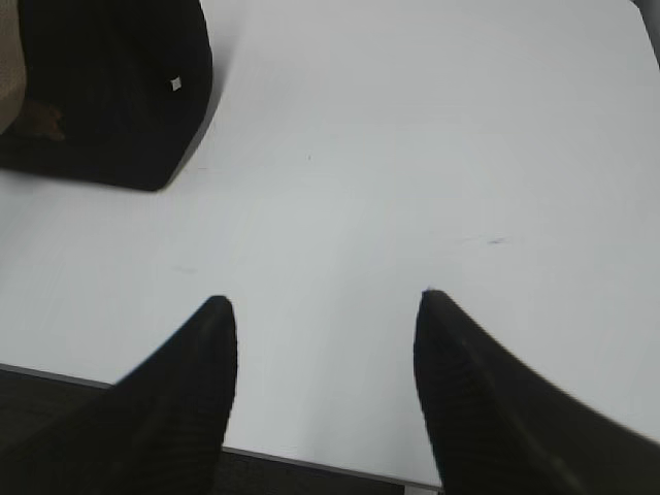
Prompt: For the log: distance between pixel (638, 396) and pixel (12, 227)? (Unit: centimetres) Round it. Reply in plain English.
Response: About 47 centimeters, straight-line.

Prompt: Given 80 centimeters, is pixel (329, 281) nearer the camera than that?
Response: yes

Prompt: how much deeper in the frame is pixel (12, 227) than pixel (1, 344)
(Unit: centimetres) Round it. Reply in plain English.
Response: Approximately 5 centimeters.

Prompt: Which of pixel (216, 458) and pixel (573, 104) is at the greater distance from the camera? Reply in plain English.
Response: Pixel (573, 104) is deeper.

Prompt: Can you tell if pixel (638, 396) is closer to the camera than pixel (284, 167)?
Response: yes

